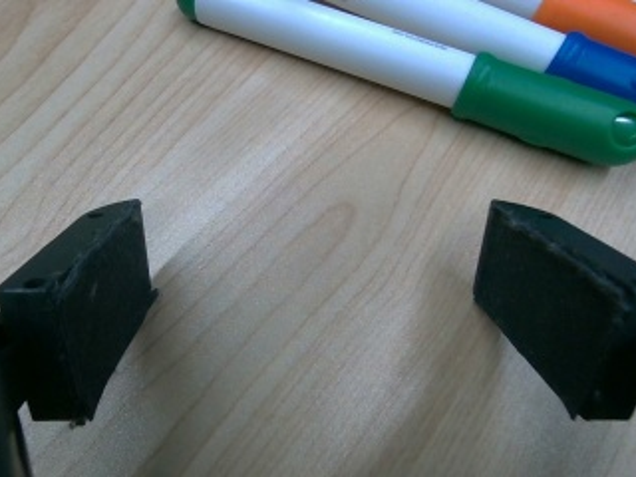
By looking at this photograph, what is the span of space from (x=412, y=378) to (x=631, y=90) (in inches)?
3.66

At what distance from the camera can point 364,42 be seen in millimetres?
119

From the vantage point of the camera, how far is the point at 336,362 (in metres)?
0.097

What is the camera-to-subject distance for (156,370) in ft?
0.303

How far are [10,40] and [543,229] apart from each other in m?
0.156

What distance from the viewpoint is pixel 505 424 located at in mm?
95

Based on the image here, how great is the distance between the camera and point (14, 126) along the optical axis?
0.375ft

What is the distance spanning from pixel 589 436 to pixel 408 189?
0.221 feet

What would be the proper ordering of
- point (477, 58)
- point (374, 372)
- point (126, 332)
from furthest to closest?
point (477, 58) > point (374, 372) > point (126, 332)

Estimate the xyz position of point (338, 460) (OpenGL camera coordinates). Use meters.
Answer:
(0.004, -0.046, -0.089)

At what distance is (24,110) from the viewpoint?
0.117 m

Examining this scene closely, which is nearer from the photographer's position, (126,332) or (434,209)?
(126,332)

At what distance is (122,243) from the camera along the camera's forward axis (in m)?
0.074

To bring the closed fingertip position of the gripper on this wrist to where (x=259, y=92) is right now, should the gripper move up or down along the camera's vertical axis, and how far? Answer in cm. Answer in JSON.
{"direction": "up", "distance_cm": 4.5}

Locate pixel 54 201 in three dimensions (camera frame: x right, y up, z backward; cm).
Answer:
(-6.8, 1.0, -10.6)

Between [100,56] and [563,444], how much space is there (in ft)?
0.516

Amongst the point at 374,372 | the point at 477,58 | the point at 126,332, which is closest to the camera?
the point at 126,332

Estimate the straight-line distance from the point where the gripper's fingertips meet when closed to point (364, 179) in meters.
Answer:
0.022

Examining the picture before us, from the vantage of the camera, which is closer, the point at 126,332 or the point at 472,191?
the point at 126,332

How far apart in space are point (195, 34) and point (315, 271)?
86 mm

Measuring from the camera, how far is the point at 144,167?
0.369 feet

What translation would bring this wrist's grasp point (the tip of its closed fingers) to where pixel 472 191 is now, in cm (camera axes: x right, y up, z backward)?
(4.0, 1.4, -0.6)

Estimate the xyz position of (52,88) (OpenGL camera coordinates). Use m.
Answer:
(-0.078, 0.044, -0.121)

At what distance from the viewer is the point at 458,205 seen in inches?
4.57

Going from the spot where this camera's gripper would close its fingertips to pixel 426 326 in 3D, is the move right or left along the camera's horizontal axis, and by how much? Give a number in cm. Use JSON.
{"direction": "right", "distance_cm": 2.4}
